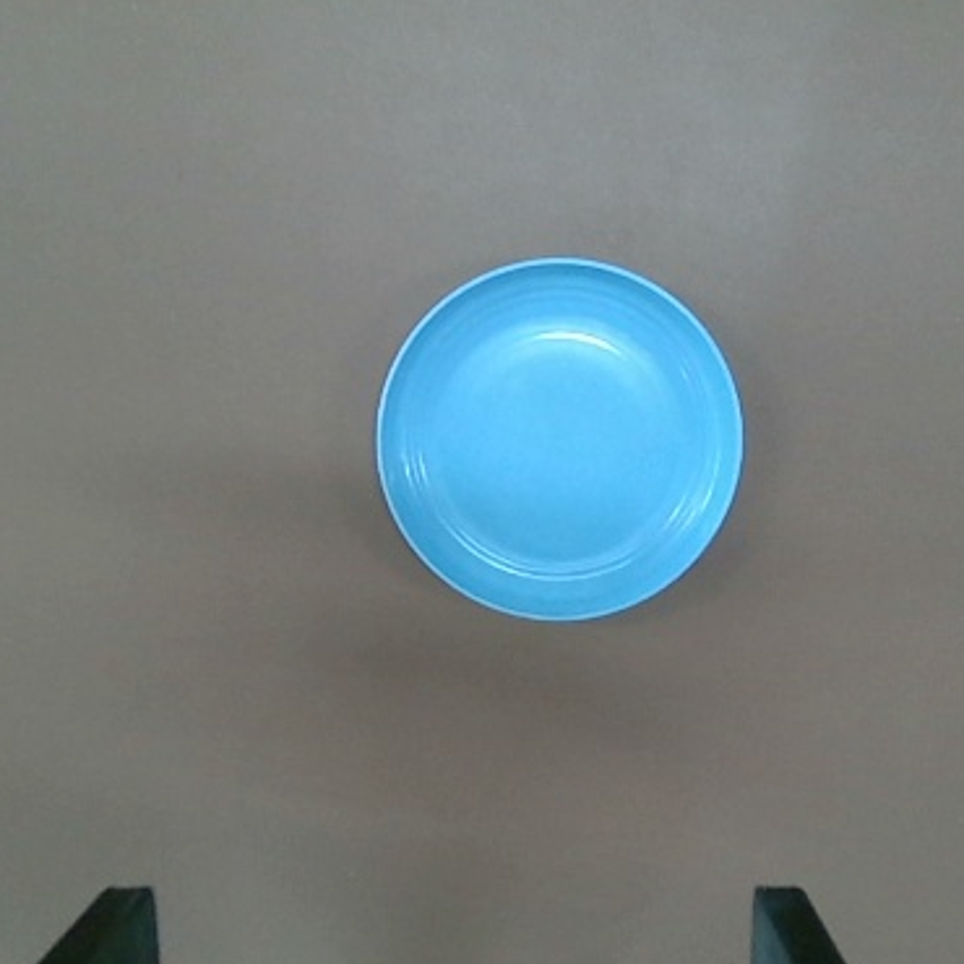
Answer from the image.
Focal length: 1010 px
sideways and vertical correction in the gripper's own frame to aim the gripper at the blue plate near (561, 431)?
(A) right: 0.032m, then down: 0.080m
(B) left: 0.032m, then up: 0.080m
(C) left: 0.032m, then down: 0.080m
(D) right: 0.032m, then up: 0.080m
D

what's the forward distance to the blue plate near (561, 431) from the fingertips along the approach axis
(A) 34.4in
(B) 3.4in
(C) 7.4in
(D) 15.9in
D

